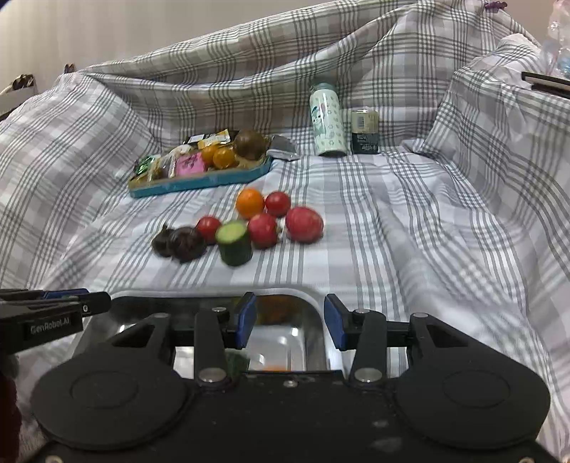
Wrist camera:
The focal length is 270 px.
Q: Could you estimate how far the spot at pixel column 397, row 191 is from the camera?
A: about 37.6 cm
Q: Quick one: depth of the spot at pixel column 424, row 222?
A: about 29.7 cm
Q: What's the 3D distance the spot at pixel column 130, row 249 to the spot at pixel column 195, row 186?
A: about 17.9 cm
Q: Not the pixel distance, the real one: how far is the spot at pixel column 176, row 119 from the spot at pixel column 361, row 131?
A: about 46.1 cm
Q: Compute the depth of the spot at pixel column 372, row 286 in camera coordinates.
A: about 24.2 cm
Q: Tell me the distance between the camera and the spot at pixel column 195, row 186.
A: about 46.2 cm
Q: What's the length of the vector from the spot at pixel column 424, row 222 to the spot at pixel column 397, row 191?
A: about 9.4 cm
